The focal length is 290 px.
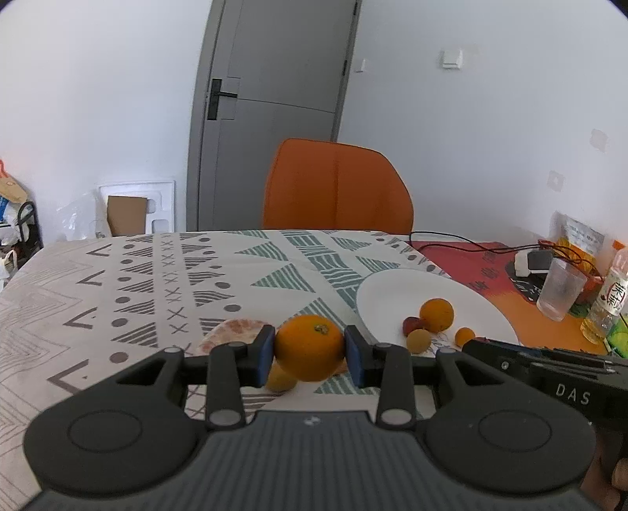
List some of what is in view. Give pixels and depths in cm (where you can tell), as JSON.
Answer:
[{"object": "orange chair", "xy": [337, 188], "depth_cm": 83.8}, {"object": "clear cup", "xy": [560, 289]}, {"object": "pink shell-shaped dish", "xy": [232, 332], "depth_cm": 25.8}, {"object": "black cable", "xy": [477, 245]}, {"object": "bottle", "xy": [606, 302]}, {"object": "red-orange mat", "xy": [482, 271], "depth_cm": 55.0}]

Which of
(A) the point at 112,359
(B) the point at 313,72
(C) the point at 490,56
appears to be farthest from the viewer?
(B) the point at 313,72

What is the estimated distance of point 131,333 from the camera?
9.42 inches

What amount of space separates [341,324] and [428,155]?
1.015 meters

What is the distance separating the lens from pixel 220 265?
0.384 metres

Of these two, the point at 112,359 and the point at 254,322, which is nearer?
the point at 112,359

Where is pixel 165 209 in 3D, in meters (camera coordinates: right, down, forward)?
(-0.825, -0.298, 1.481)

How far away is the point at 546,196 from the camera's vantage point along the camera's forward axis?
638 millimetres

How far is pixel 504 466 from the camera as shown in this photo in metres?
0.037

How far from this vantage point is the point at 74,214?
1.116 m

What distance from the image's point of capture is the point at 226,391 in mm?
70

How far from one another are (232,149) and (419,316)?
1485 mm

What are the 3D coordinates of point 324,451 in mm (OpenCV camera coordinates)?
(2, 37, 49)

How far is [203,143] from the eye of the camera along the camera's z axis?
4.660 ft

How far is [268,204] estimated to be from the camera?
2.225ft

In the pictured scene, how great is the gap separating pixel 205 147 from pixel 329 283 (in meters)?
1.374

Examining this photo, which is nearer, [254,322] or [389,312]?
[254,322]

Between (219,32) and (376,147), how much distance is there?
41.97 inches
